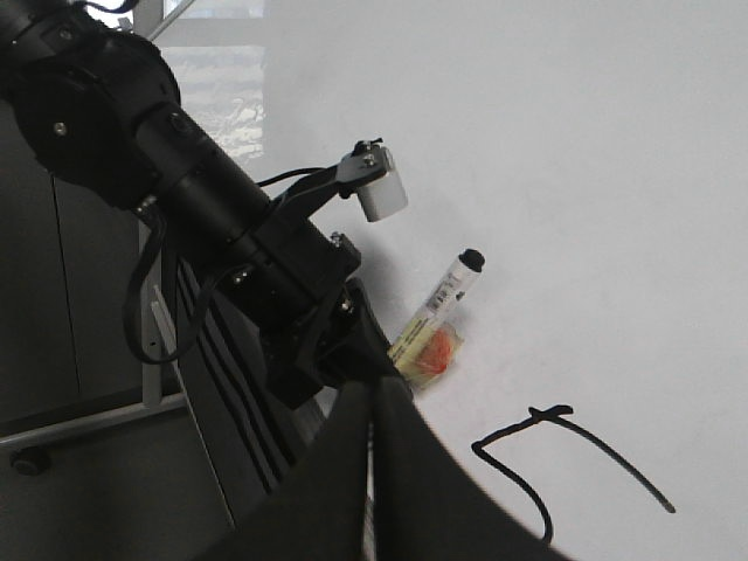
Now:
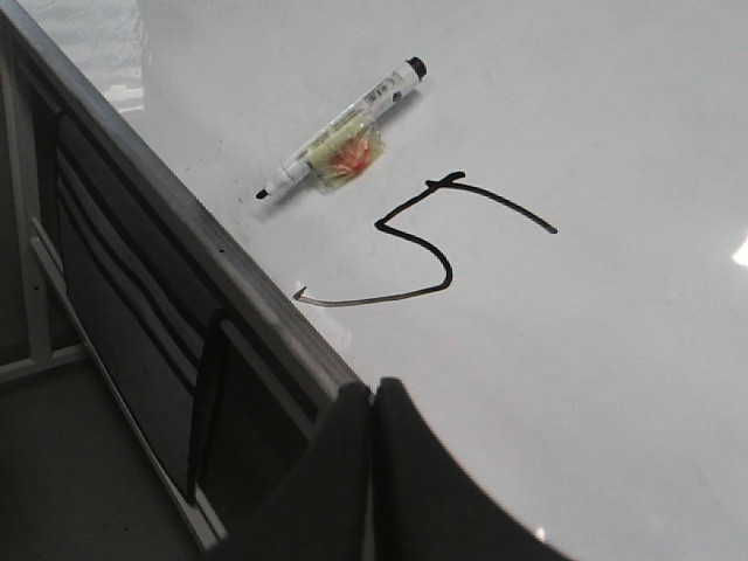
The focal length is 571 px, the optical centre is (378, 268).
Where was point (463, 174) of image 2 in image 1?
[570, 410]
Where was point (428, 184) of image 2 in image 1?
[531, 411]
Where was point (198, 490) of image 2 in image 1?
out of view
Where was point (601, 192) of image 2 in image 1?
[729, 475]
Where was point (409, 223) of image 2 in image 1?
[508, 455]
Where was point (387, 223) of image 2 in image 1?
[484, 448]
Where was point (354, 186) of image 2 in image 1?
[449, 393]
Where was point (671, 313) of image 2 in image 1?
out of view
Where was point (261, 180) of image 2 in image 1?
hidden
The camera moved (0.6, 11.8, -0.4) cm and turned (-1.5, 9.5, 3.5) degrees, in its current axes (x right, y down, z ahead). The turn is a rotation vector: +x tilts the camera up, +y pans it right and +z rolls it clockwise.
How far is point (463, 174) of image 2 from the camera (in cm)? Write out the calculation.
Same point in image 1: (570, 410)
Lens distortion: small
With the camera's turn undone = (570, 410) rotated by (1.5, -9.5, -3.5) degrees = (476, 380)
Disparity in y = 380 − 174 = 206 px
Pixels from centre = 380 − 268 = 112 px
Depth = (focal length × move down − pixels from centre × move ahead) / disparity = (571 × 11.8 − 112 × (-0.4)) / 206 = (6737.8 − (-44.8)) / 206 = 6782.6 / 206 = 32.9 cm
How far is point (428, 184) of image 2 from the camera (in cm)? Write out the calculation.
Same point in image 1: (531, 411)
Lens distortion: small
With the camera's turn undone = (531, 411) rotated by (1.5, -9.5, -3.5) degrees = (440, 385)
Disparity in y = 385 − 184 = 201 px
Pixels from centre = 385 − 268 = 117 px
Depth = (focal length × move down − pixels from centre × move ahead) / disparity = (571 × 11.8 − 117 × (-0.4)) / 201 = (6737.8 − (-46.8)) / 201 = 6784.6 / 201 = 33.8 cm
